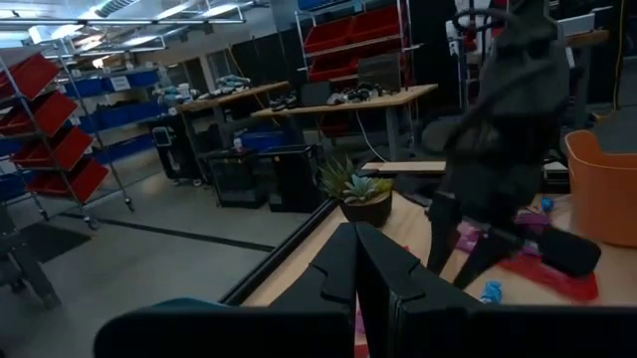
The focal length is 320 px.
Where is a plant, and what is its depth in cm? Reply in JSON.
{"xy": [361, 192], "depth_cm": 55.7}
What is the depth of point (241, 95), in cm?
343.8
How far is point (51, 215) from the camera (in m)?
3.883
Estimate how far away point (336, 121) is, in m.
3.504
